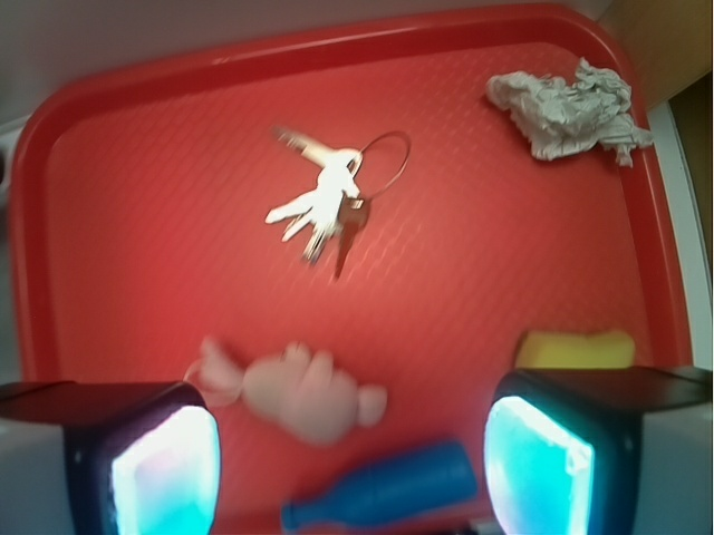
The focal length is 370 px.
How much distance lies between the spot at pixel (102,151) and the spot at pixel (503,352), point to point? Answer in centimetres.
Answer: That's roughly 29.1 cm.
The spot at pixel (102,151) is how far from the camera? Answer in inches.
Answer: I'd estimate 9.4 in.
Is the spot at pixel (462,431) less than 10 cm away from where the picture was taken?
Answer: no
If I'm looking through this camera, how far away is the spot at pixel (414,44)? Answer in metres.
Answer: 0.226 m or so.
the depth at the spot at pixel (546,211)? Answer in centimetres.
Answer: It's 22.2 cm away.
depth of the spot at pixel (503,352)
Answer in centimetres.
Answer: Close to 21.8 cm.
